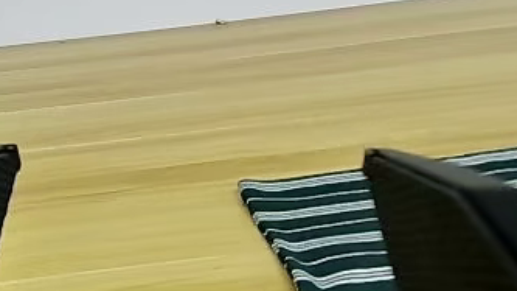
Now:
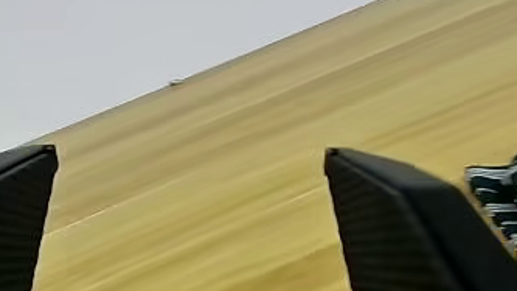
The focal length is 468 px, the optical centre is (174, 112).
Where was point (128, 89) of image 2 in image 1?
[177, 15]
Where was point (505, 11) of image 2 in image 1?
out of view
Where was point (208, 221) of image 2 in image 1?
[223, 120]
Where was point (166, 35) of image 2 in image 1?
out of view
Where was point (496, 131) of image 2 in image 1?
[473, 111]
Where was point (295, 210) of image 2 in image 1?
[295, 127]
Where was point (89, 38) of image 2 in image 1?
out of view
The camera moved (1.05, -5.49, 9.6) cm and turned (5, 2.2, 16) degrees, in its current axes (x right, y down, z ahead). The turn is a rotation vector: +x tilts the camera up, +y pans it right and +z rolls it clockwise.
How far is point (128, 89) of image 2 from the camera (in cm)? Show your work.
Same point in image 1: (177, 15)
Lens distortion: small
With the camera's turn undone = (177, 15) rotated by (-5, -2.2, -16) degrees = (138, 62)
Disparity in y = 62 - 89 = -27 px
Pixels from centre = 62 - 112 = -50 px
Depth = (focal length × move down - pixels from centre × move ahead) / disparity = (468 × (-5.49) - (-50) × 9.6) / (-27) = (-2569.32 - (-480)) / (-27) = -2089.32 / (-27) = 77.4 cm
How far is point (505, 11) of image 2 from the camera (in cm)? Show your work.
Same point in image 1: out of view, so can't triangulate
Estimated depth ≈ 60.4 cm
